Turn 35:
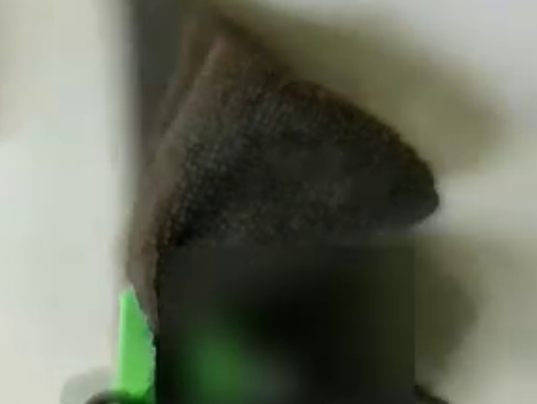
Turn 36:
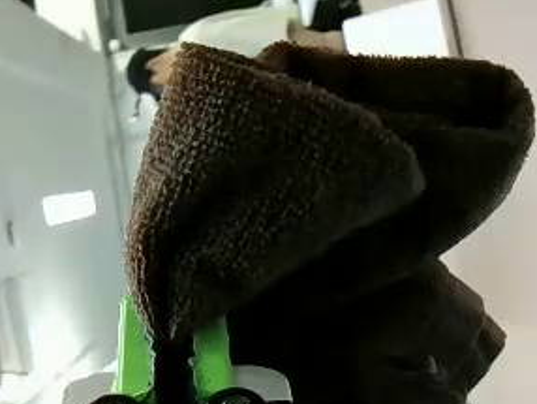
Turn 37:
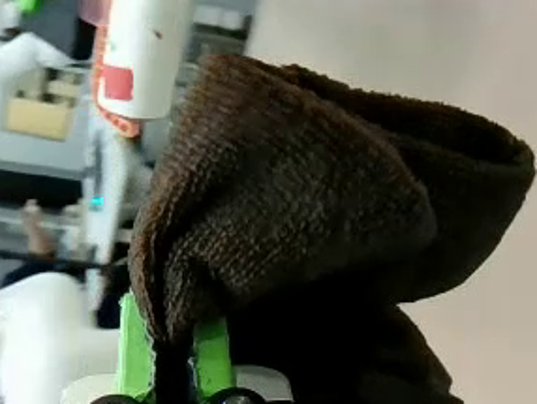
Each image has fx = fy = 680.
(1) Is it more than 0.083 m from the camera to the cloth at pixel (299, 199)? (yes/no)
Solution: yes
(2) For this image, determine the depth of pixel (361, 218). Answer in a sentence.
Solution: Pixel (361, 218) lies at roughly 0.126 m from the camera.
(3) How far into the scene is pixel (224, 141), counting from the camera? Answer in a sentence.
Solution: The distance between the lens and pixel (224, 141) is 0.124 m.
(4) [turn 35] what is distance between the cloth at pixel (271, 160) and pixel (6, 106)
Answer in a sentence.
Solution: The 3D distance between the cloth at pixel (271, 160) and pixel (6, 106) comes to 0.154 m.
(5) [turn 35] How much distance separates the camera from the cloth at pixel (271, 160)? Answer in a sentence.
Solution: The depth of the cloth at pixel (271, 160) is 0.164 m.
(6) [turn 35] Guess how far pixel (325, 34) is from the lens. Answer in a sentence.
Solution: The range from the camera to pixel (325, 34) is 0.179 m.
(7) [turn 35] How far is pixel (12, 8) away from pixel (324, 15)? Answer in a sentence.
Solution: The distance separating pixel (12, 8) and pixel (324, 15) is roughly 0.136 m.
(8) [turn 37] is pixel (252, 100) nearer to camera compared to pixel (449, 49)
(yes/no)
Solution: yes
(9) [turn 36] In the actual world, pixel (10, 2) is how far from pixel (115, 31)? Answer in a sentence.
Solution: The 3D distance between pixel (10, 2) and pixel (115, 31) comes to 2.076 m.
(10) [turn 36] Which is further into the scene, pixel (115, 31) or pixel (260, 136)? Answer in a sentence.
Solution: As for pixel (115, 31) and pixel (260, 136), the farther away is pixel (115, 31).
